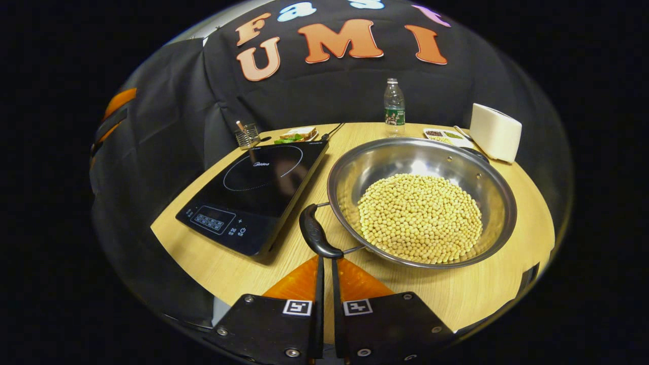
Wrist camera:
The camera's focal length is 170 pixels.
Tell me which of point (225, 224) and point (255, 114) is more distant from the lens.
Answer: Point (255, 114)
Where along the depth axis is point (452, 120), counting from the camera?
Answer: Approximately 0.55 meters
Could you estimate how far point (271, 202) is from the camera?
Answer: Approximately 0.24 meters
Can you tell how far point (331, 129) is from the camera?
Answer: Approximately 0.62 meters
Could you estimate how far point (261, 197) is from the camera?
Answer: Approximately 0.25 meters
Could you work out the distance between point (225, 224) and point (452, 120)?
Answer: Approximately 0.95 meters
